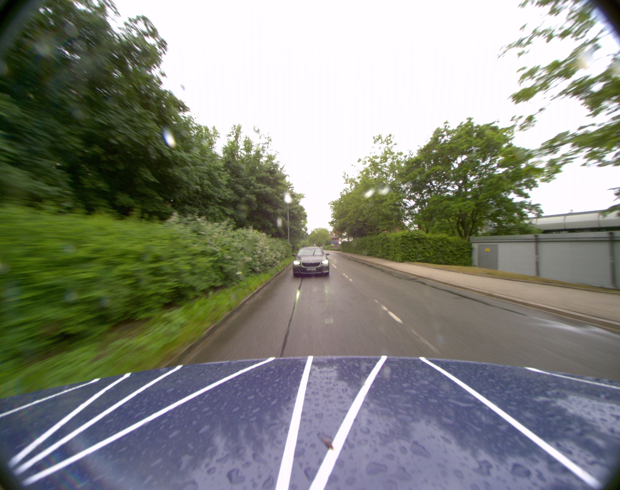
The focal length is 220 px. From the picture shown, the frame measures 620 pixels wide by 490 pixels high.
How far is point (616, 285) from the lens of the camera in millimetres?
10691

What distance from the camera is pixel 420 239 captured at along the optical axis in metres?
17.2

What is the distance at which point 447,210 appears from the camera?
18.3 meters

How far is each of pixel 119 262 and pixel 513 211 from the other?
25.4 metres

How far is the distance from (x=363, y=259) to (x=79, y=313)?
22.8m

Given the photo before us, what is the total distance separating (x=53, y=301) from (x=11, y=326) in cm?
40

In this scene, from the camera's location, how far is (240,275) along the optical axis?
8.35 metres

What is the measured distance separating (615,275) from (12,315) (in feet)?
65.9

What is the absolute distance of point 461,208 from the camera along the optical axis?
17.7m

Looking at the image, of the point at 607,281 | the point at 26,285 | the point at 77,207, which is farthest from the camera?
the point at 607,281

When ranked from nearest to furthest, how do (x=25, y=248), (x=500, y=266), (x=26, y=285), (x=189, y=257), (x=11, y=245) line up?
1. (x=26, y=285)
2. (x=25, y=248)
3. (x=11, y=245)
4. (x=189, y=257)
5. (x=500, y=266)

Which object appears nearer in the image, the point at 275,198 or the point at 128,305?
the point at 128,305

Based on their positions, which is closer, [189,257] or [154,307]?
[154,307]

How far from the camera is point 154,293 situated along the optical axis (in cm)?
391

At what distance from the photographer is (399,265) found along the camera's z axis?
54.8ft

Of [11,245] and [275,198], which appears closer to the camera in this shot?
[11,245]

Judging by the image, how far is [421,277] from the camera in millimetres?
10602

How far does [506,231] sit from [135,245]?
25.9m

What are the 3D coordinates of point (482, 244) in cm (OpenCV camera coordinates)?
(1374, -22, 1749)

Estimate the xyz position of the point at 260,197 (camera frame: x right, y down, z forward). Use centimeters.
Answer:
(-455, -449, 1946)

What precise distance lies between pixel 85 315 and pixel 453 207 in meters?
21.4

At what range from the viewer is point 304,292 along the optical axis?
25.7 ft

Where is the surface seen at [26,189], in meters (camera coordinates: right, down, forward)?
(-6.27, -1.26, 4.79)
